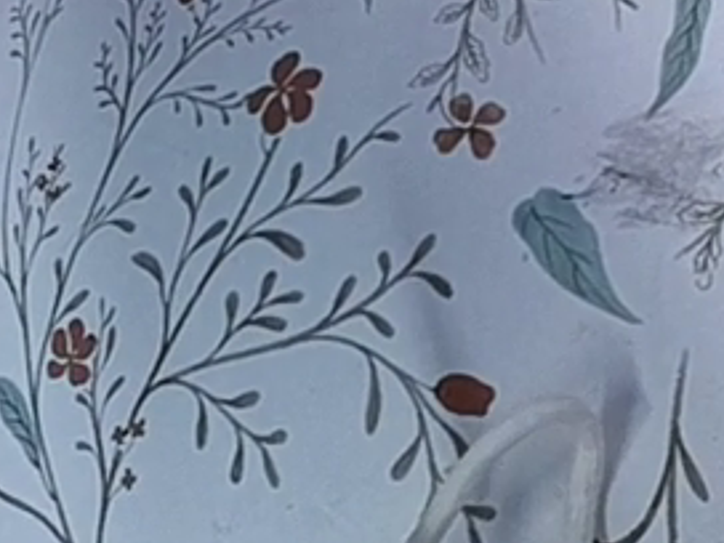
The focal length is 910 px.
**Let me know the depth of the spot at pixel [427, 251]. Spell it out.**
Seventeen centimetres

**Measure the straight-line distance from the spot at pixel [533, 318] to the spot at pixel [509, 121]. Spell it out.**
Four centimetres

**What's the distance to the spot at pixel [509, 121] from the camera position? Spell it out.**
Eighteen centimetres

